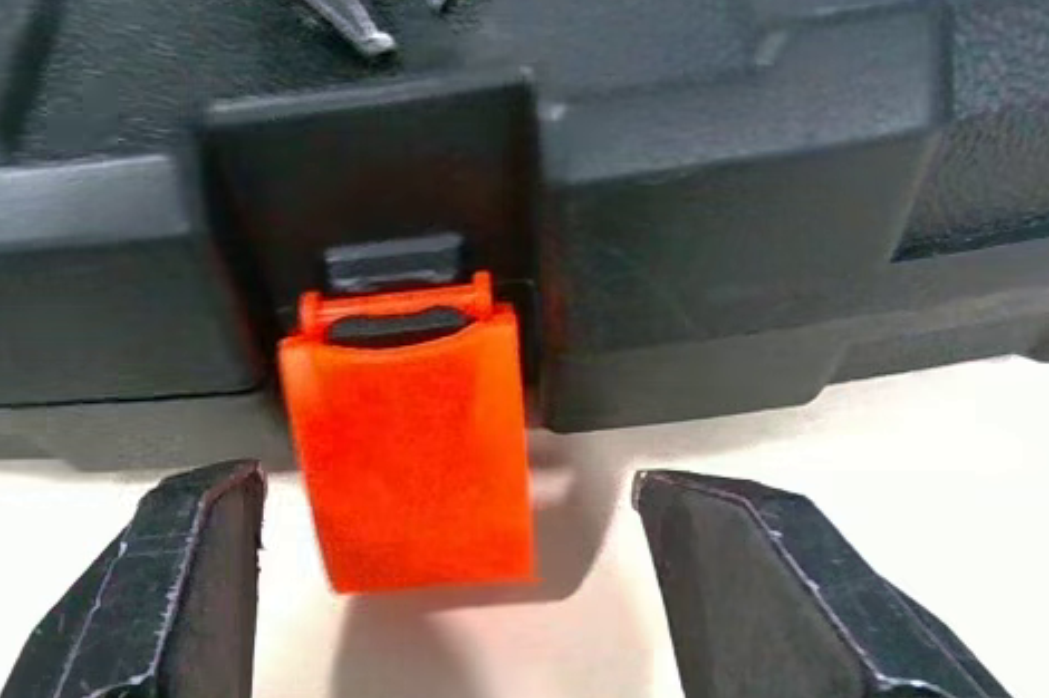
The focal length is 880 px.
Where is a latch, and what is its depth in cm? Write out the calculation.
Location: (411, 451)
Endpoints: (297, 451), (525, 425)
Size in the image = √((525 − 297)² + (451 − 425)²) = 229 px
Real size ≈ 2.6 cm
Depth = focal length × real size ÷ size in the image = 880 × 2.6 ÷ 229 = 10.0 cm
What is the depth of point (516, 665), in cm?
11.5
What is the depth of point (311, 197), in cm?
9.2
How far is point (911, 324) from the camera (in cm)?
10.0
